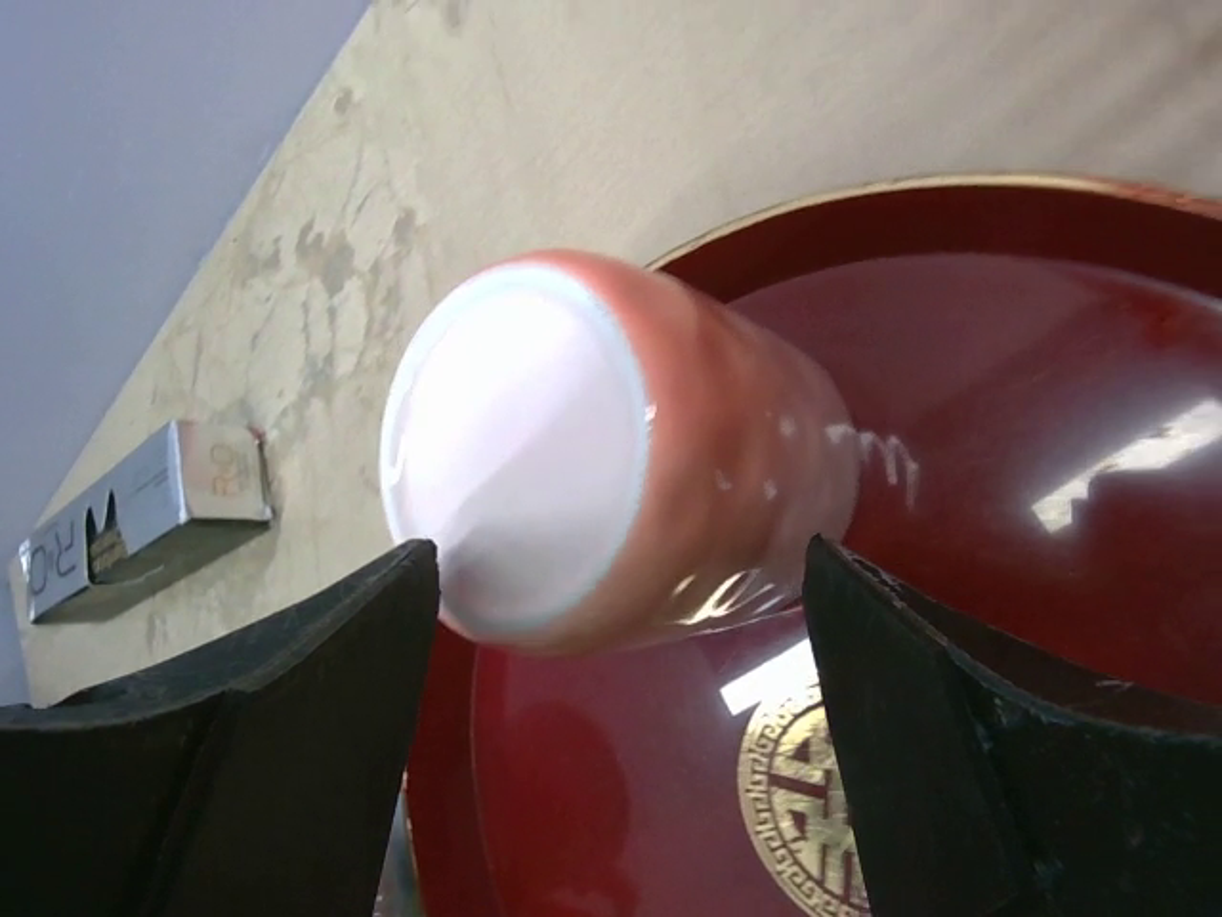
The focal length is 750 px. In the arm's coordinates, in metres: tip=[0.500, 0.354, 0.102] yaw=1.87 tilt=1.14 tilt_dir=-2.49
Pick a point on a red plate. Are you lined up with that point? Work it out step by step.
Red plate: at (1020, 329)
Where the gripper would land, going straight down: (619, 560)
Error right in the picture ≈ 0.064 m
Error up in the picture ≈ 0.055 m
Picture right, in the arm's axes = (cos(yaw), sin(yaw)) = (cos(1.87), sin(1.87)) = (-0.295, 0.956)
Picture up, in the arm's axes = (-sin(yaw), cos(yaw)) = (-0.956, -0.295)
Move = error right × picture right + error up × picture up = 0.064 × (-0.295, 0.956) + 0.055 × (-0.956, -0.295) = (-0.071, 0.045) m
Goal = tip + move = (0.500, 0.354) + (-0.071, 0.045) = (0.429, 0.399) m
Distance to move = √((-0.071)² + 0.045²) = 0.084 m
Lined up (within 0.02 m)? 0.084 ≥ 0.02, so no
